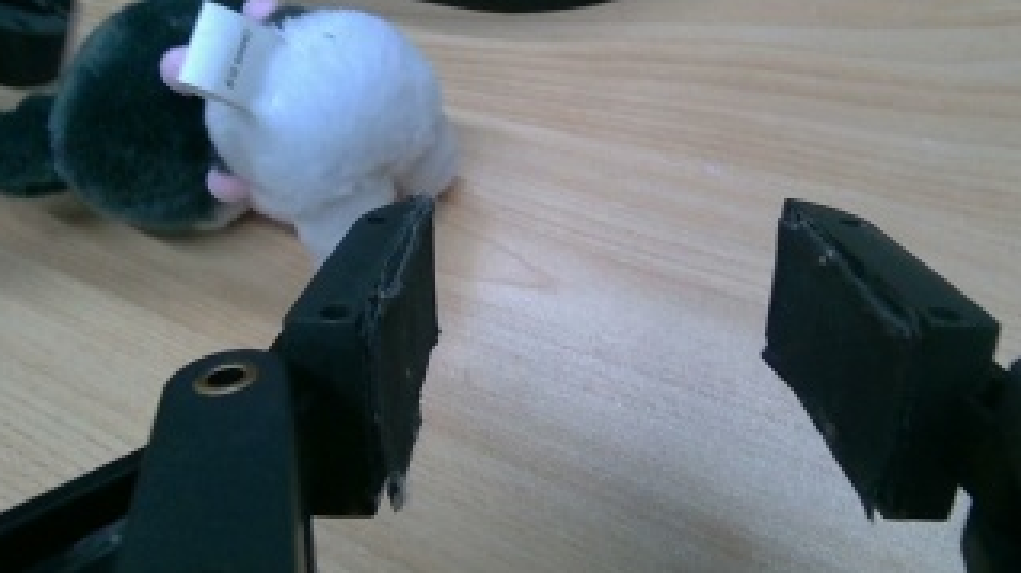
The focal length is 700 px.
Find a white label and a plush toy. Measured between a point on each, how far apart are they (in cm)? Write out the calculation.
White label: pixel (235, 43), depth ~ 14.1 cm
Plush toy: pixel (171, 158), depth ~ 16.1 cm
Gap across the image ~ 3.2 cm
Depth gap = 16.1 - 14.1 = 2.0 cm
Total distance = sqrt(gap across the image**2 + depth gap**2) = sqrt(3.2**2 + 2.0**2) = 3.8 cm
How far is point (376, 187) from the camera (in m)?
0.161
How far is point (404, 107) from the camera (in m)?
0.156
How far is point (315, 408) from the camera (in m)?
0.072
